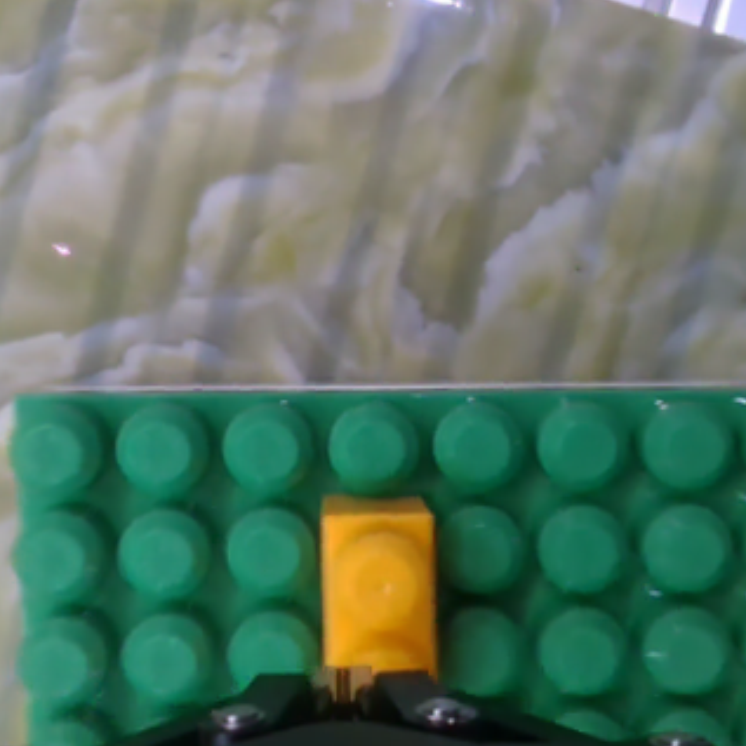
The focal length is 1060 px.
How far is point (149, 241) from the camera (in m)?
0.37
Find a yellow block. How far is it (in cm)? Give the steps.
Pixel: (377, 530)
Opposite edges: (323, 587), (434, 587)
Apparent span = 434 - 323 = 111 px
Real span ~ 3.1 cm
Depth = focal length * real span / apparent span = 1060 * 3.1 / 111 = 29.6 cm
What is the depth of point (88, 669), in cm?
31.8
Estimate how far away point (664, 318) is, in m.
0.38
